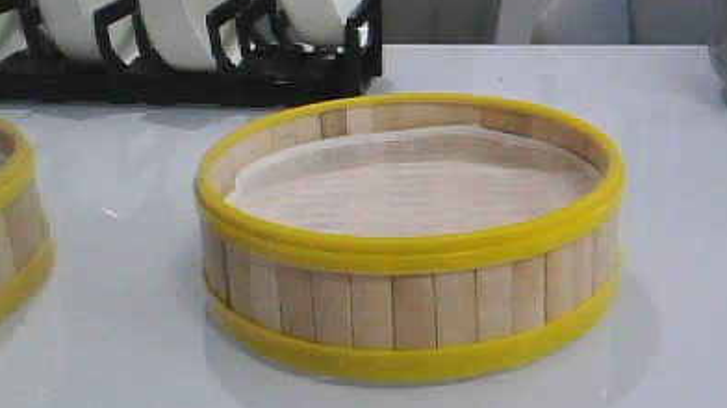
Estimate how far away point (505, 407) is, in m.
0.39
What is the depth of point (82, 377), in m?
0.41
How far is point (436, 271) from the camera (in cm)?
38.3
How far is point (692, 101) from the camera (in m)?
0.78
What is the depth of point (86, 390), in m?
0.41
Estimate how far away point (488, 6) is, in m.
1.42
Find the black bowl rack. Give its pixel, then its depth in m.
(0, 56), 0.854 m
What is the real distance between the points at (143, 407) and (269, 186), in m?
0.16
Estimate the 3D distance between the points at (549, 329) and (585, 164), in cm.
13.4
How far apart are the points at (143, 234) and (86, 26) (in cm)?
29.6
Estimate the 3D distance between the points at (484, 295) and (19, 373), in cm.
21.7
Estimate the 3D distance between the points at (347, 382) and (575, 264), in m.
0.12
